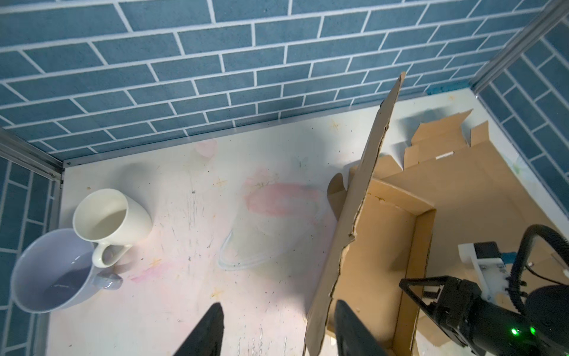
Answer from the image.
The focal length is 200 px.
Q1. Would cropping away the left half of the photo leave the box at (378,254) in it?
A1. Yes

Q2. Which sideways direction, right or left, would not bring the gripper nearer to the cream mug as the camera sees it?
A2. Right

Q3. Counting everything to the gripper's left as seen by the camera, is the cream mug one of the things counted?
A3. Yes

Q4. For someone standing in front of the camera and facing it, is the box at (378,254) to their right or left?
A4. Left

